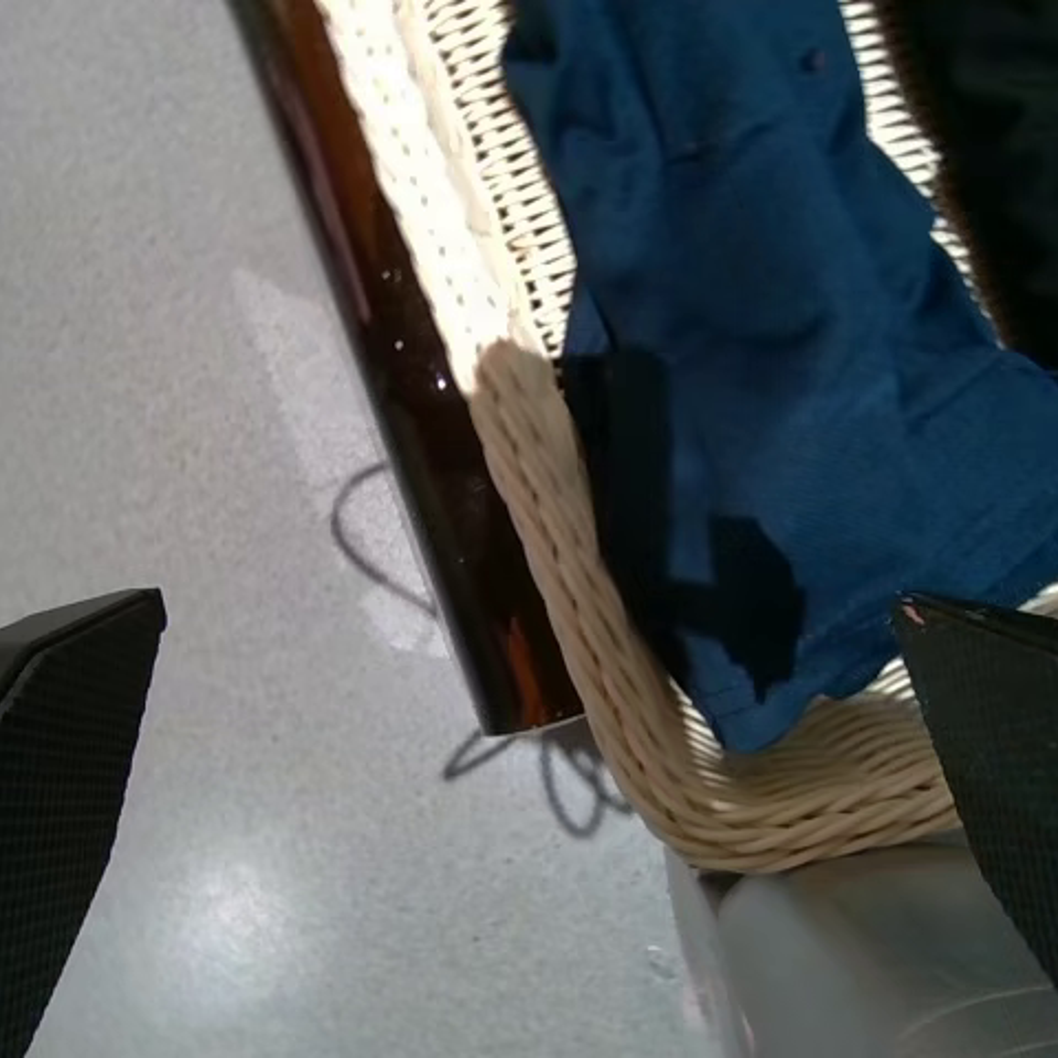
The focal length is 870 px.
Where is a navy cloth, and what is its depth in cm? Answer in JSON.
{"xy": [816, 439], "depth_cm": 22.1}
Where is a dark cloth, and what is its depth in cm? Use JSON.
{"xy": [1026, 87], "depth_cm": 23.1}
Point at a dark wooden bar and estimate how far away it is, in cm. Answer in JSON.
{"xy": [492, 607], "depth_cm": 26.5}
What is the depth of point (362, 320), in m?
0.28
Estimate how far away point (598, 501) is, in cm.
25.5
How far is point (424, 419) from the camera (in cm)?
26.9
